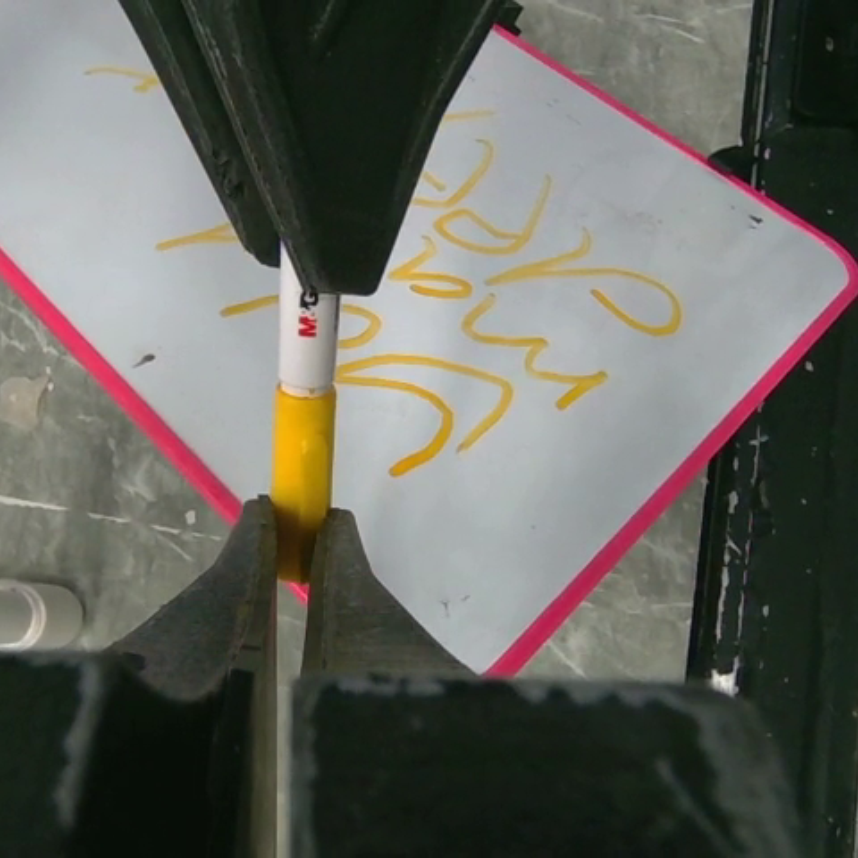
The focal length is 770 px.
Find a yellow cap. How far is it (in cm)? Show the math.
Position in the image: (302, 412)
Edges: (272, 484), (329, 486)
Apparent size = sqrt((329 - 272)^2 + (486 - 484)^2) = 57 px
Physical size ≈ 1.0 cm
Depth = focal length * physical size / apparent size = 770 * 1.0 / 57 = 13.5 cm
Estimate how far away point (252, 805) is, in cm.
6.8
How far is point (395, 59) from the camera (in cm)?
10.1
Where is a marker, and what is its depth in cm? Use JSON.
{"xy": [308, 308], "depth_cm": 12.3}
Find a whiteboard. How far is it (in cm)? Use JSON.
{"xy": [608, 295], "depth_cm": 29.8}
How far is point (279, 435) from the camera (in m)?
0.134
